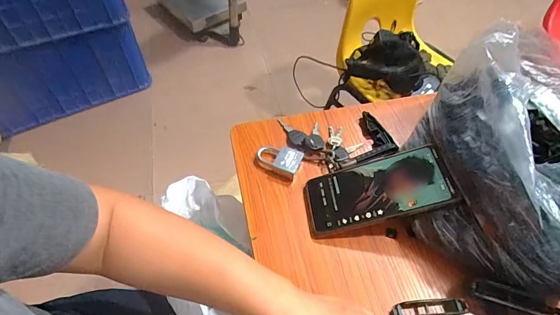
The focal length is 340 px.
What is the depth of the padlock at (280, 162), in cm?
45.5
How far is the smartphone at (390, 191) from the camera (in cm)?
40.2
